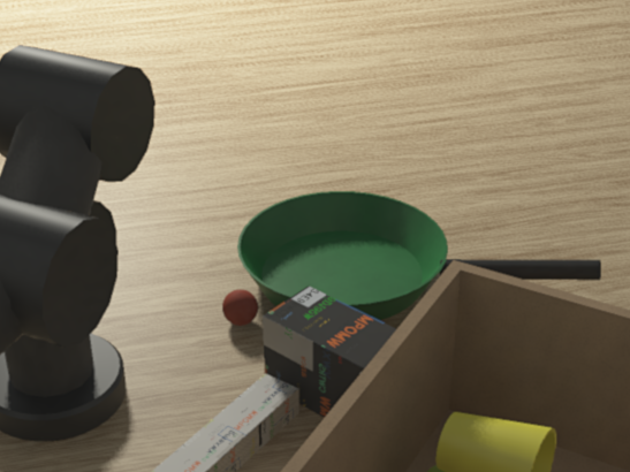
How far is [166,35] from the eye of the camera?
1978 mm

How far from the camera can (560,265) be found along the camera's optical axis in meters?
1.269

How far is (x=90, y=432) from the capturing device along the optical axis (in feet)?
3.745

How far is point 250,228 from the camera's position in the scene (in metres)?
1.382

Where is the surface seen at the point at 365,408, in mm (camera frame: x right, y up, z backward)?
(41, -139, -947)

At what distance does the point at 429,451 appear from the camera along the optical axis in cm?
111.5

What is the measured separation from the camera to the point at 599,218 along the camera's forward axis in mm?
1477

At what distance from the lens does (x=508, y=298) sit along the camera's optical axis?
1066 mm

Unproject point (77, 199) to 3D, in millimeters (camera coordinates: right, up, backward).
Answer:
(-203, 31, -1003)

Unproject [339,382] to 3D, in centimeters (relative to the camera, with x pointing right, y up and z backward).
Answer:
(2.3, -14.0, -111.9)

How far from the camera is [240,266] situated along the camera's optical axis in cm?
138.8

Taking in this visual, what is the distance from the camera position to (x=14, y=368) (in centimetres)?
112.8
